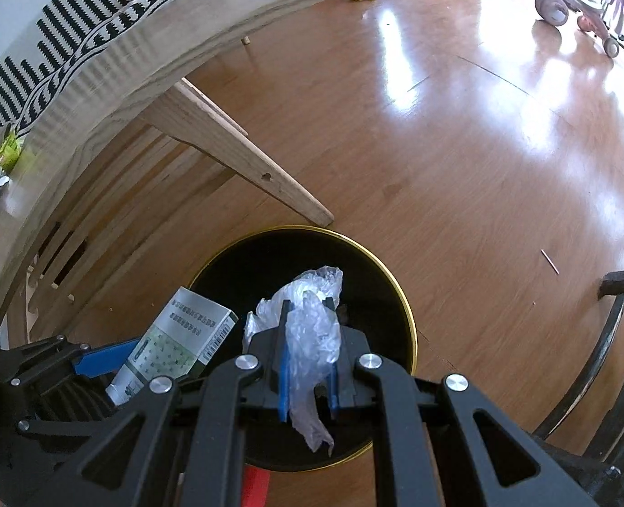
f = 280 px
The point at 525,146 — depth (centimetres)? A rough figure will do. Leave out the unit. 56
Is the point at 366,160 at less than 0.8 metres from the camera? Yes.
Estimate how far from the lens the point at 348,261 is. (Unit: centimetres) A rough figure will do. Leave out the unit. 27
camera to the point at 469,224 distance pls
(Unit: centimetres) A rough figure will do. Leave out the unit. 53
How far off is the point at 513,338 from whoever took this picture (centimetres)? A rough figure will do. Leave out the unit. 43
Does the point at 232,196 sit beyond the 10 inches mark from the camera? Yes.
